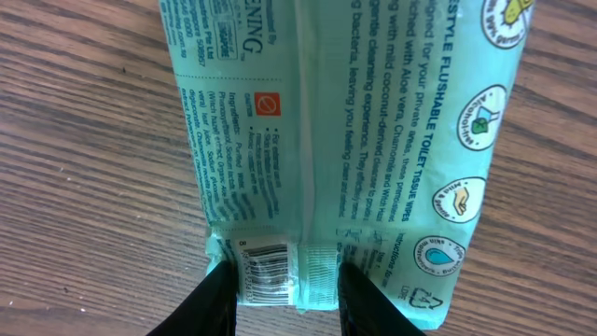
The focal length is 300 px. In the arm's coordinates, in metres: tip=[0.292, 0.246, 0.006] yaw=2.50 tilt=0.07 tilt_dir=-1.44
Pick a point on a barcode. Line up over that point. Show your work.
Barcode: pixel (266, 259)
Going straight down, the gripper lands at: (295, 277)
Offset right in the image: about -0.008 m
Offset up in the image: about 0.009 m
Image right, in the arm's axes = (cos(yaw), sin(yaw)) = (cos(2.50), sin(2.50)) = (-0.801, 0.598)
Image up, in the arm's axes = (-sin(yaw), cos(yaw)) = (-0.598, -0.801)
Move = offset right * image right + offset up * image up = -0.008 * (-0.801, 0.598) + 0.009 * (-0.598, -0.801) = (0.001, -0.012) m
Goal = tip + move = (0.292, 0.246) + (0.001, -0.012) = (0.293, 0.234) m
Distance to move = sqrt(0.001^2 + (-0.012)^2) = 0.012 m
Lined up before moving (within 0.02 m)? 0.012 < 0.02, so yes
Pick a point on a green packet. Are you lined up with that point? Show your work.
Green packet: pixel (345, 93)
Going straight down, the gripper lands at: (295, 277)
Offset right in the image: about 0.012 m
Offset up in the image: about 0.058 m
Image right, in the arm's axes = (cos(yaw), sin(yaw)) = (cos(2.50), sin(2.50)) = (-0.801, 0.598)
Image up, in the arm's axes = (-sin(yaw), cos(yaw)) = (-0.598, -0.801)
Move = offset right * image right + offset up * image up = 0.012 * (-0.801, 0.598) + 0.058 * (-0.598, -0.801) = (-0.044, -0.039) m
Goal = tip + move = (0.292, 0.246) + (-0.044, -0.039) = (0.248, 0.207) m
Distance to move = sqrt((-0.044)^2 + (-0.039)^2) = 0.059 m
Lined up (within 0.02 m)? 0.059 >= 0.02, so no
